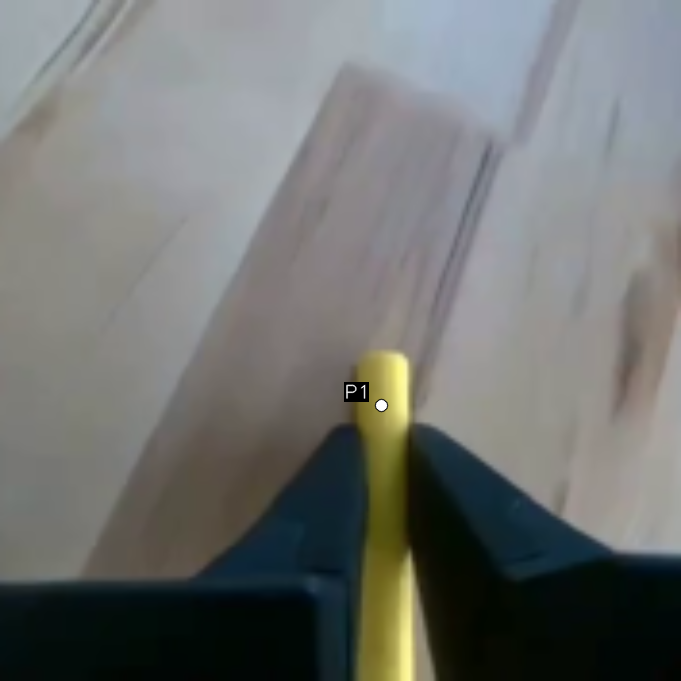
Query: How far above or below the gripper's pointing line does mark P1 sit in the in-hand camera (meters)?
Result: 0.010 m up
